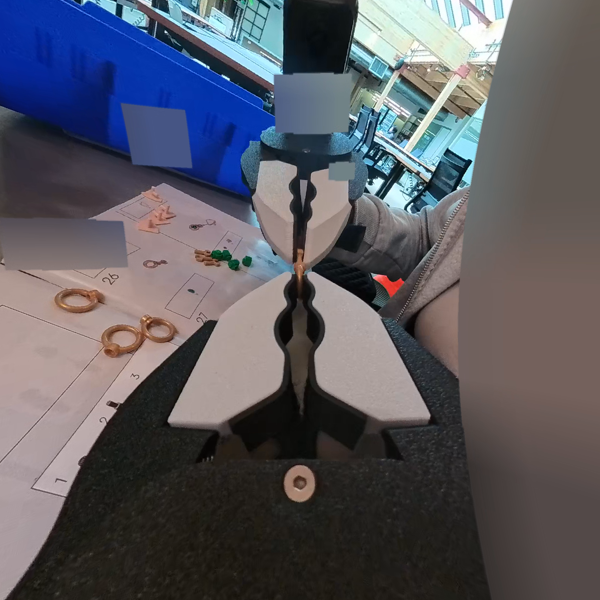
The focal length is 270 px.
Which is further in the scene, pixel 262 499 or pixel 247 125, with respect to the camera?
pixel 247 125

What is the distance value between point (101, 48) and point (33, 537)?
344mm

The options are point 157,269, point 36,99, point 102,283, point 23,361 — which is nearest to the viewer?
point 23,361

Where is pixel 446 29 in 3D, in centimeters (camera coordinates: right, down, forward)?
(256.3, -473.0, 465.9)

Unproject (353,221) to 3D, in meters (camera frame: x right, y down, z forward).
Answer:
(0.059, -0.088, 0.301)

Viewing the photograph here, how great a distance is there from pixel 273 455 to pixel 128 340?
10.5cm

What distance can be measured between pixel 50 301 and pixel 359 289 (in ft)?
1.211

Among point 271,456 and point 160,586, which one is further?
point 271,456

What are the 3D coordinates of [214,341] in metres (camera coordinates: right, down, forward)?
(-0.027, 0.013, 0.088)

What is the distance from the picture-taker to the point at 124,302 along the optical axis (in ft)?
0.578

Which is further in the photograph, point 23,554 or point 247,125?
point 247,125

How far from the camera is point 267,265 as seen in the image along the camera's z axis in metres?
0.288

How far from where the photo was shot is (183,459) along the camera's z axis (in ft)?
0.190

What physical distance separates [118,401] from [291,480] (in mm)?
123

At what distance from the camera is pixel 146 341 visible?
0.537 feet

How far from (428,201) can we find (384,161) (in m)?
1.442

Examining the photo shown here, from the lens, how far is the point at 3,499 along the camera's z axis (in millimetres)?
99

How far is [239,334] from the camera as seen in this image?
0.296 feet

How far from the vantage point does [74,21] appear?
0.220m

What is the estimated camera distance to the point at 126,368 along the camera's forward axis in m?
0.148

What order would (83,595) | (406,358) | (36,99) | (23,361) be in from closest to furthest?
(83,595) → (406,358) → (23,361) → (36,99)

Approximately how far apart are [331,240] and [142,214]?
0.644ft

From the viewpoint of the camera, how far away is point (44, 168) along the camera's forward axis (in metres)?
0.235
